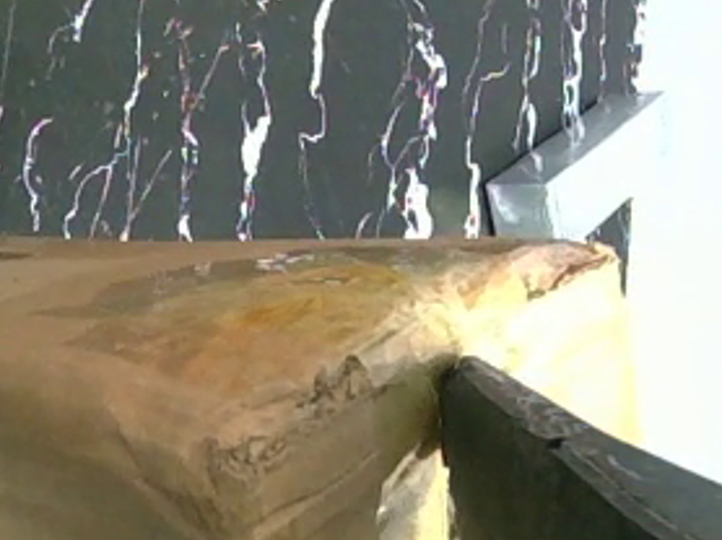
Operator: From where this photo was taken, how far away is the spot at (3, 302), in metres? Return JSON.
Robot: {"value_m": 0.167}
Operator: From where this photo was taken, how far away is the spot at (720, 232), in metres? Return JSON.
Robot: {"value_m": 0.774}
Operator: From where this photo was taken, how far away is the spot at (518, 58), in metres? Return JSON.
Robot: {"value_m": 0.607}
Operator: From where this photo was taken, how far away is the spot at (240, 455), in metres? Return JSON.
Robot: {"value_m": 0.109}
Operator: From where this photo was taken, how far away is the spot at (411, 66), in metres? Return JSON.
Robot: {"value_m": 0.519}
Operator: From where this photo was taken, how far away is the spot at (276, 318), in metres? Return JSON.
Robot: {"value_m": 0.138}
